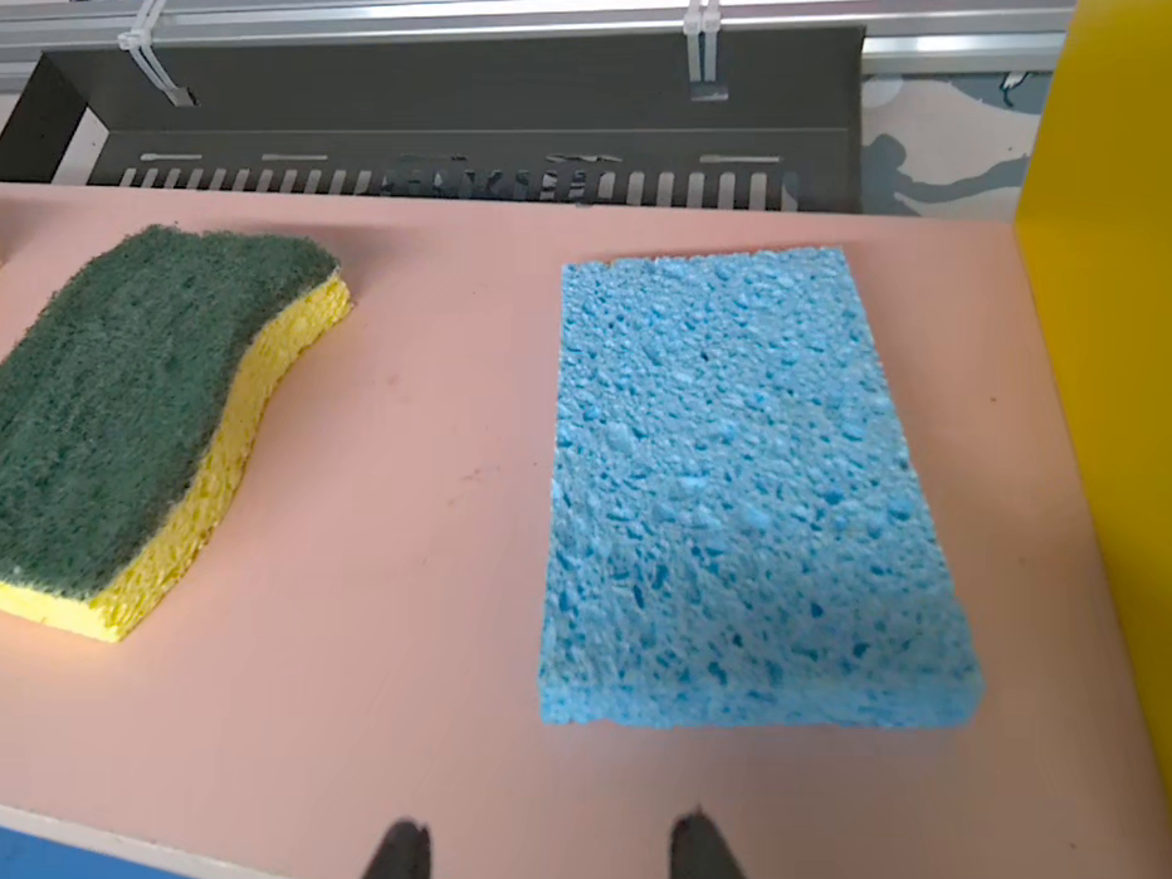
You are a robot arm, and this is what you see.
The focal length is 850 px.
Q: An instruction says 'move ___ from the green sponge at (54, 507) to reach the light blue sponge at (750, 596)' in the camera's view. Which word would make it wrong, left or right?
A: left
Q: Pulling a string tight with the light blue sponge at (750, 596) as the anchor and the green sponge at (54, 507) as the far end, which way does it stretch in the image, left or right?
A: left
